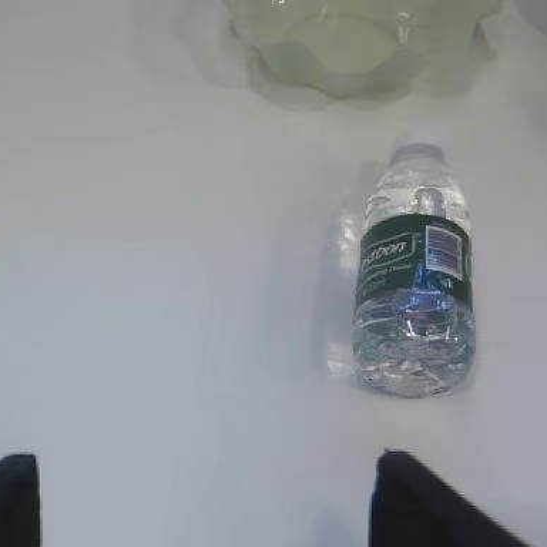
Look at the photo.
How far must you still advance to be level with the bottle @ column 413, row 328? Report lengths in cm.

Still 21.5 cm.

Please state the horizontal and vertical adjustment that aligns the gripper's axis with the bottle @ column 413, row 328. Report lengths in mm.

You'd move 104 mm right and 53 mm down.

